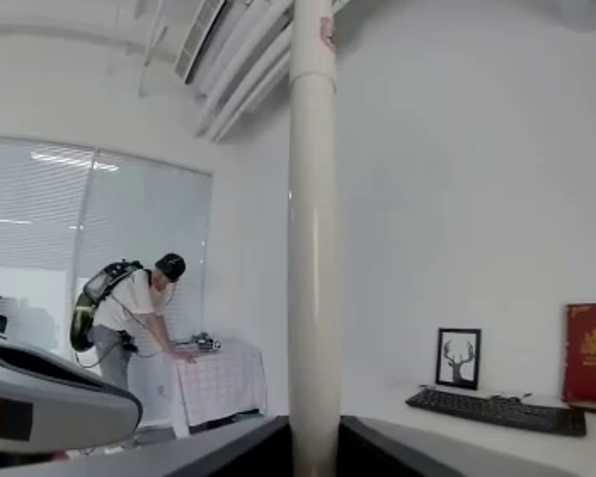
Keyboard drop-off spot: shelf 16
Operator: Camera distance of point (426, 200)?
Robot: Roughly 93.7 centimeters.
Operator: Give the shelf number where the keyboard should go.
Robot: Shelf 16
Operator: am i right that point (206, 234) is further from camera than point (292, 333)
Return a boolean.
Robot: True
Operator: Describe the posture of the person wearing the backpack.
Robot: Bent forward over the table
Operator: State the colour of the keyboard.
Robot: The keyboard is black.
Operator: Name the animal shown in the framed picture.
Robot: The framed picture shows a deer with antlers.
Operator: I need to know which is nearer the camera, point (399, 256) or the spot @ (312, 288).
Robot: I'd say the spot @ (312, 288).
